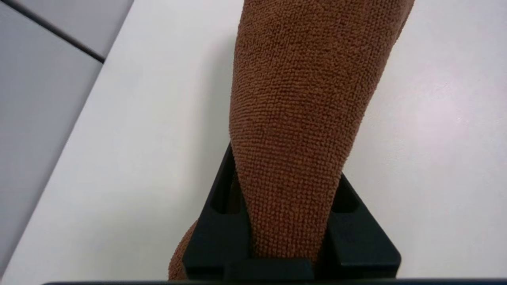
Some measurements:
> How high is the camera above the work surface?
161 mm.
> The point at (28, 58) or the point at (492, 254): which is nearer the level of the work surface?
The point at (492, 254).
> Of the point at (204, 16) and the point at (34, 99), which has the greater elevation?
The point at (34, 99).
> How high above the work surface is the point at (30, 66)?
43 mm.
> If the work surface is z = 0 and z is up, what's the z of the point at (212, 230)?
88 mm.
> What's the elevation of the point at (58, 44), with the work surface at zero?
35 mm.
